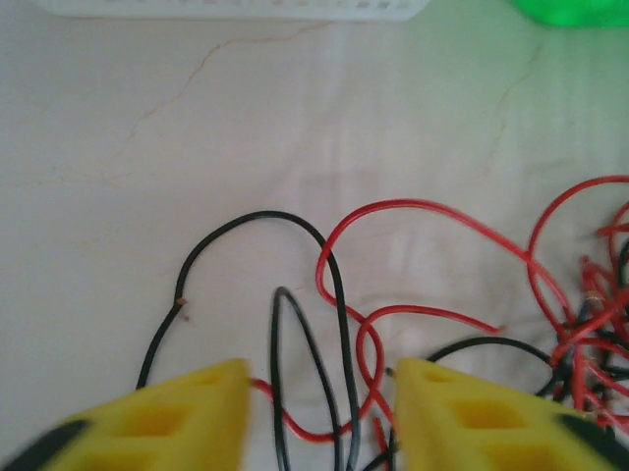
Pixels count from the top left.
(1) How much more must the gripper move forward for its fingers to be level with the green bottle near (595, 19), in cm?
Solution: 18.0 centimeters ahead.
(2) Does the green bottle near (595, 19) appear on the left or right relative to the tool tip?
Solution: Pretty sure it's right.
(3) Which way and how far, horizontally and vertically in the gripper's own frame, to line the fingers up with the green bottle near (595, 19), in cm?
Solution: It's 15.5 centimeters to the right and 8.8 centimeters up.
